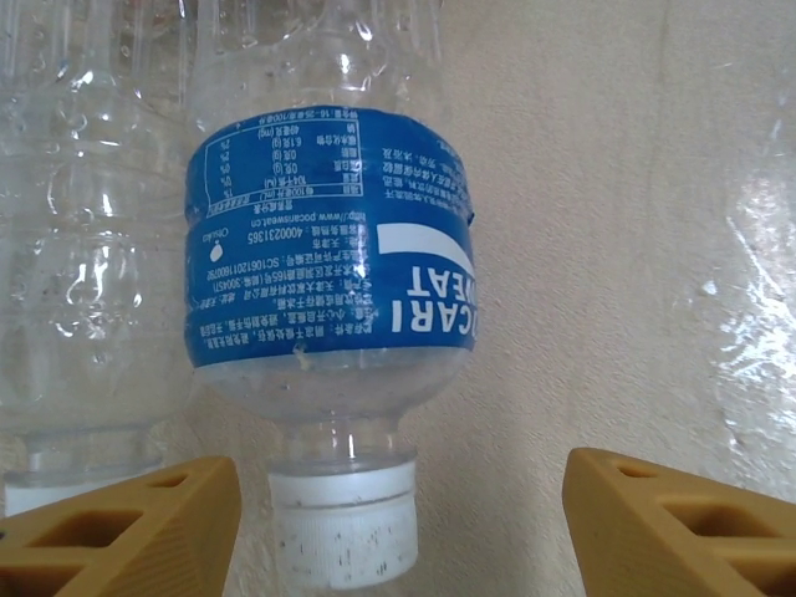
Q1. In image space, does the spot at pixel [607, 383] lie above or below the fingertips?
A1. Above

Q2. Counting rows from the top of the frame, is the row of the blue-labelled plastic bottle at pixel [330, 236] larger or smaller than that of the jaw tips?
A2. Smaller

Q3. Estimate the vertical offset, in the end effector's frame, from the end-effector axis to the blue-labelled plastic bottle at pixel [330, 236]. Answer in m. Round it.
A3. Up 0.04 m

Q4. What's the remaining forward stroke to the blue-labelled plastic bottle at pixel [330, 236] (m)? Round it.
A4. 0.01 m

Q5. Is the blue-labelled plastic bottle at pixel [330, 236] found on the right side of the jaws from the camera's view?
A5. No

